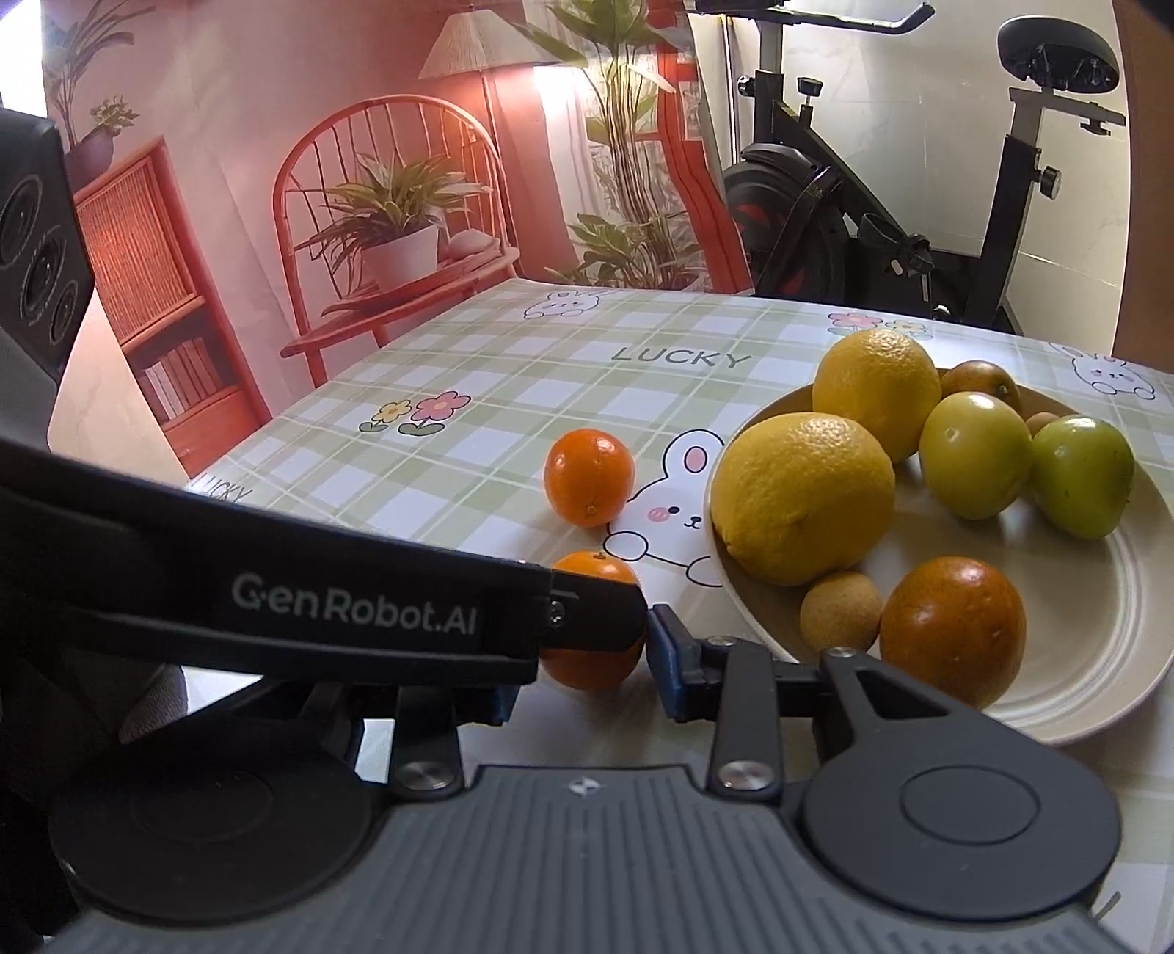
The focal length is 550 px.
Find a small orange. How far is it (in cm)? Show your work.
Location: (588, 478)
Edges: (566, 520), (609, 435)
Span in pixels = sqrt((609 - 566)**2 + (520 - 435)**2) = 95 px
Actual span ~ 3.8 cm
Depth = focal length * actual span / span in pixels = 550 * 3.8 / 95 = 22.0 cm
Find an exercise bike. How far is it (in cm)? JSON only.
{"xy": [817, 236], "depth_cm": 97.0}
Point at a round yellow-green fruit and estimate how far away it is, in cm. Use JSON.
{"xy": [805, 488], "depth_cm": 14.2}
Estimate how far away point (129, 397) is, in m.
0.68
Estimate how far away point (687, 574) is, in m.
0.19
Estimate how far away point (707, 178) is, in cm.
103.9
